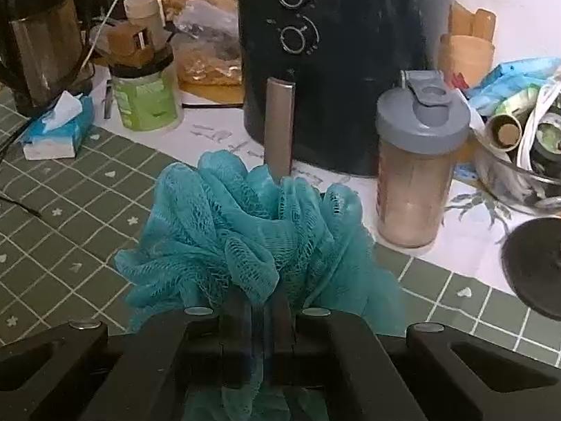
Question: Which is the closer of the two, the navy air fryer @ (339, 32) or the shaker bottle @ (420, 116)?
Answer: The shaker bottle.

